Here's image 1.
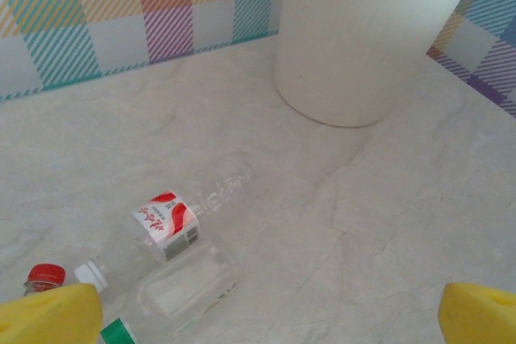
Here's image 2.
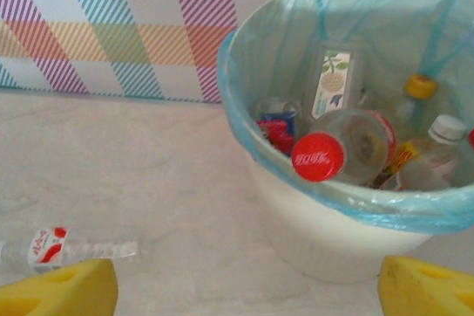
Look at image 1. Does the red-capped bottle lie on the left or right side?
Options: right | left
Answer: left
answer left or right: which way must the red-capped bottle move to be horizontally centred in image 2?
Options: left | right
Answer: left
